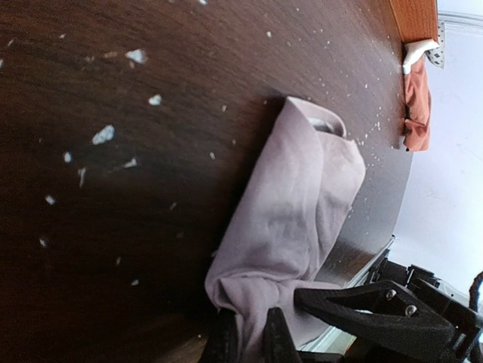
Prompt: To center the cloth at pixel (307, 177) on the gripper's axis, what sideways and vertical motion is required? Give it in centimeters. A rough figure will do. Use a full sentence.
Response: Aligning the claw with the cloth at pixel (307, 177) in the end effector's frame takes 2 centimeters to the right and 5 centimeters up.

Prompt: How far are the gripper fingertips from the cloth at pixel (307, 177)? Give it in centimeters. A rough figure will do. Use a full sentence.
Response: Measured from the fingertips, the cloth at pixel (307, 177) is 6 centimeters away.

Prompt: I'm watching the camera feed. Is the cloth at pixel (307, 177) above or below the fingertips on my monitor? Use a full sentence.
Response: The cloth at pixel (307, 177) appears above the fingertips in the shot.

